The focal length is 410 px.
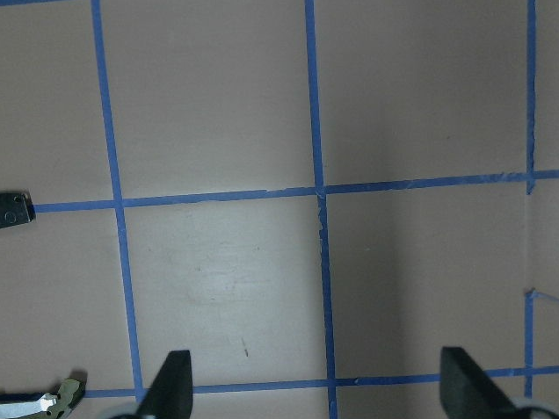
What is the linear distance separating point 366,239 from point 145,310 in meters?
0.283

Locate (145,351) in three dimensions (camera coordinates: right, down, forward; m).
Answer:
(-0.167, 0.178, 0.508)

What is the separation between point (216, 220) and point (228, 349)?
16.2 centimetres

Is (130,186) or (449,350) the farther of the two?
(130,186)

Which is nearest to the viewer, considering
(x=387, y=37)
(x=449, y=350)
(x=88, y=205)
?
(x=449, y=350)

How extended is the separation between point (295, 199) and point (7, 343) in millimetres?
405

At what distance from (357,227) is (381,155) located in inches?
3.48

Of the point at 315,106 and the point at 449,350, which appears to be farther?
the point at 315,106

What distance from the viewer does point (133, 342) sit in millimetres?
507

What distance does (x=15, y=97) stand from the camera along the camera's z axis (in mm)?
475

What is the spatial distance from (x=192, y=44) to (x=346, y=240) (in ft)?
0.941

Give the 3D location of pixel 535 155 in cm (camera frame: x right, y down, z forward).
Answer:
(29.5, -6.2, 46.6)

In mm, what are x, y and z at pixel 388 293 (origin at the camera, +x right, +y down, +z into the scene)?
(131, 102, 491)

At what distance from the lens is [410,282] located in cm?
48.8

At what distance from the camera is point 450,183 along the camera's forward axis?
47.3 centimetres

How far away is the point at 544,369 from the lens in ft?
1.626

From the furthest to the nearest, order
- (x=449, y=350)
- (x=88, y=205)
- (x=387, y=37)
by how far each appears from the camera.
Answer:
(x=88, y=205) > (x=387, y=37) > (x=449, y=350)

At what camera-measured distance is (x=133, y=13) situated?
0.460 metres

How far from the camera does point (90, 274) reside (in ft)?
1.634

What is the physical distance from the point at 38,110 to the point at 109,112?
0.276ft

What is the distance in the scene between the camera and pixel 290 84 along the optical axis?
465 mm

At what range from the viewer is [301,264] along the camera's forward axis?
49.0cm

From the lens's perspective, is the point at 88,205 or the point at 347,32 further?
the point at 88,205
